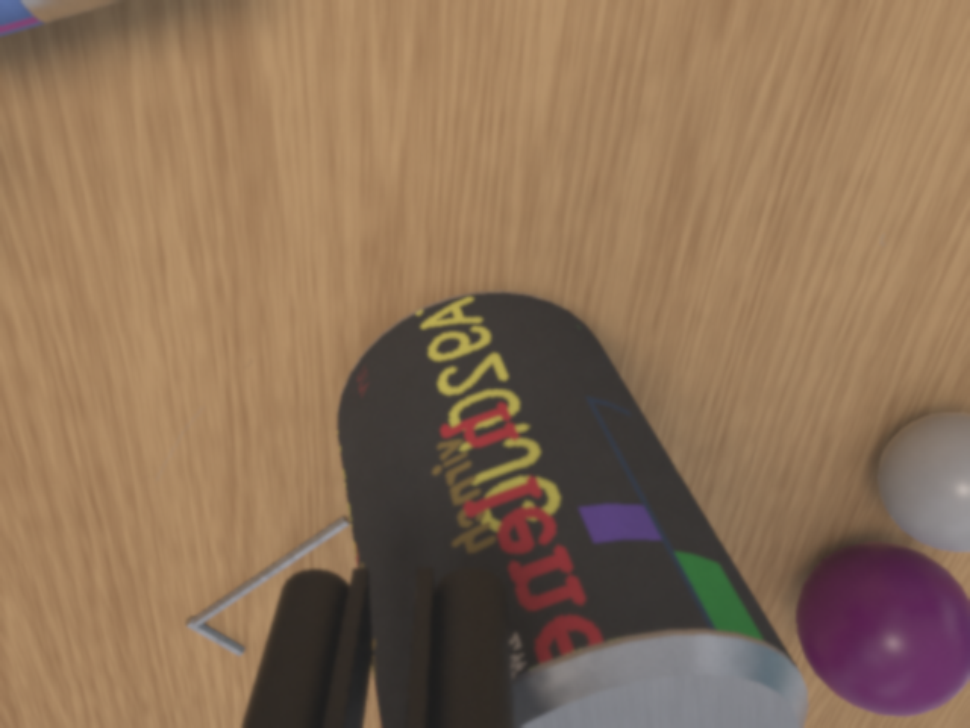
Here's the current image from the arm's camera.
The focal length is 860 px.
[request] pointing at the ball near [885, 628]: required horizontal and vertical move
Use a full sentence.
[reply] The alignment correction needed for the ball near [885, 628] in the tool frame is 140 mm right and 104 mm down.
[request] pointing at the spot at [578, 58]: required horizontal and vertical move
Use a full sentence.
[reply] The alignment correction needed for the spot at [578, 58] in the tool frame is 35 mm right and 66 mm up.
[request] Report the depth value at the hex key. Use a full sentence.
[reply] In this image, the depth of the hex key is roughly 248 mm.
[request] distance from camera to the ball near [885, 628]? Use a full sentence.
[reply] As far as I can tell, the ball near [885, 628] is 269 mm from the camera.
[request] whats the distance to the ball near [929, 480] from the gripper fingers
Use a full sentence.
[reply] The gap between the jaw tips and the ball near [929, 480] is about 192 mm.
